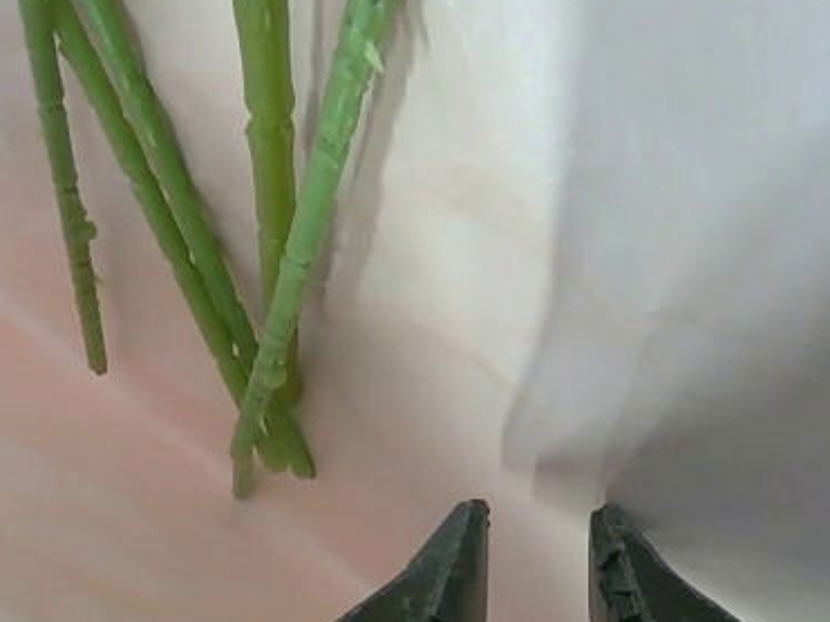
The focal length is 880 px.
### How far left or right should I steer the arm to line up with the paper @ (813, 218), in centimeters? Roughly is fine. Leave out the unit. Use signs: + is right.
+3

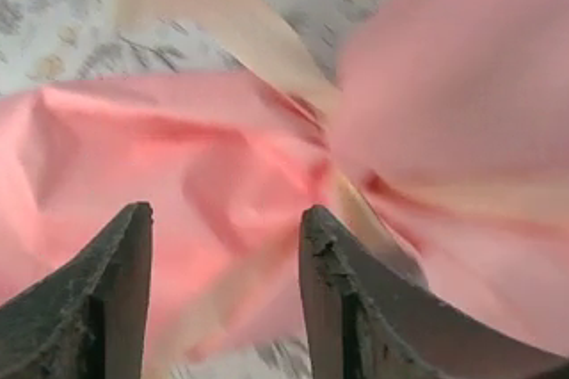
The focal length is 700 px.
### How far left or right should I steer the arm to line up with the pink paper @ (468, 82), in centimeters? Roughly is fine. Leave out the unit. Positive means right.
+7

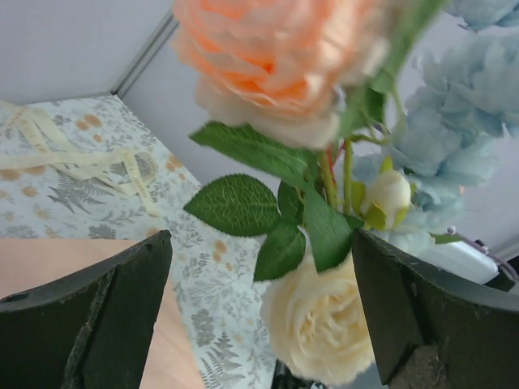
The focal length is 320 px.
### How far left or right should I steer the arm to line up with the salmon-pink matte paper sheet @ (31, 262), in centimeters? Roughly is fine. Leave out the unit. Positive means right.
-31

